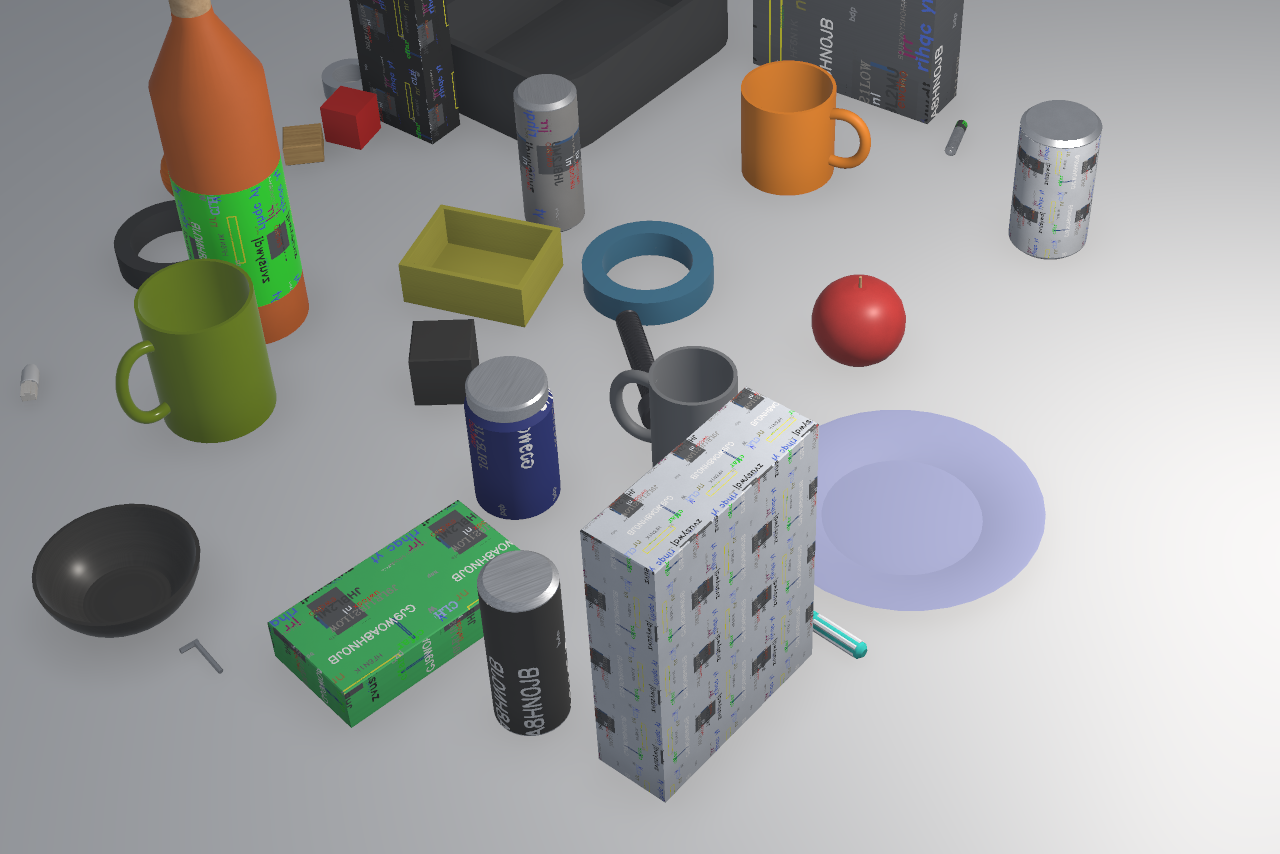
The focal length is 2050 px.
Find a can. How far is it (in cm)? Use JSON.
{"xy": [1054, 179], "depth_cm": 167.4}
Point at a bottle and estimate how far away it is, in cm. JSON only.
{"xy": [227, 160], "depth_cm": 156.7}
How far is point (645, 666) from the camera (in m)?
1.258
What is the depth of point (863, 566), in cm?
148.2
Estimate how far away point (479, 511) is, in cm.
154.3
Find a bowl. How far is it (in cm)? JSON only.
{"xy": [117, 570], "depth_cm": 150.6}
